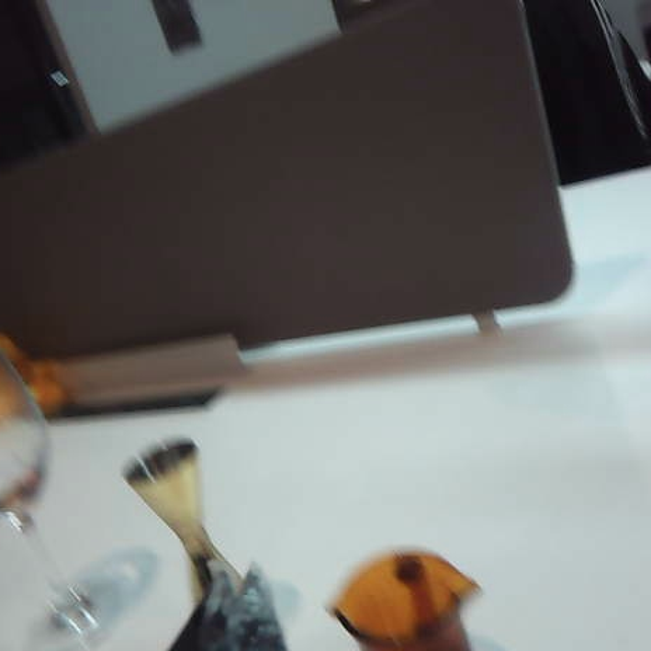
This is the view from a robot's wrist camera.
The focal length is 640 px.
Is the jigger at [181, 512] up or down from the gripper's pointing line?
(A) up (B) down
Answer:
(B)
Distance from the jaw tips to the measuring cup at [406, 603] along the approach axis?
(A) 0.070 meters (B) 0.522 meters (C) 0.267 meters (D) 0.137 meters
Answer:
(D)
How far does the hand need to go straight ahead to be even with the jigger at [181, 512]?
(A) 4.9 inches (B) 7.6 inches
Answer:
(B)
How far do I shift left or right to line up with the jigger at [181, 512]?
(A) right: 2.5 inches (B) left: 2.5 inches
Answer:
(B)
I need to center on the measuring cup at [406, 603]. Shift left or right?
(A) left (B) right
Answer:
(B)
